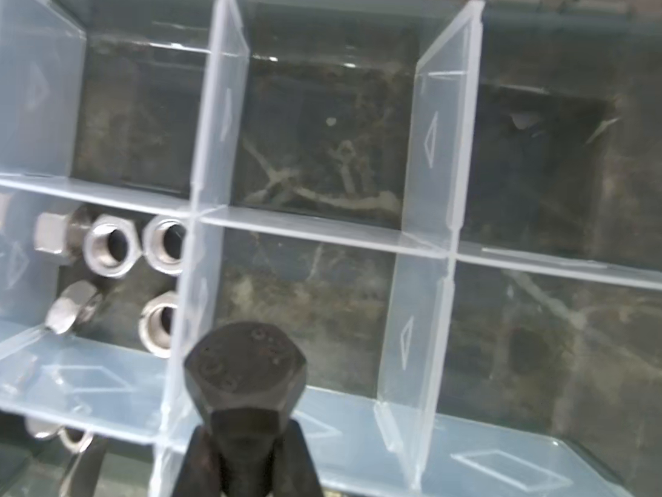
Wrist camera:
| farther object (the surface at x=468, y=125 | the surface at x=237, y=164) | The surface at x=237, y=164 |
| distance camera to the surface at x=650, y=96 | 0.179 m |
| the surface at x=343, y=443/the surface at x=235, y=395 farther from lens | The surface at x=343, y=443 |
| the surface at x=519, y=387 distance from viewpoint | 0.186 m |
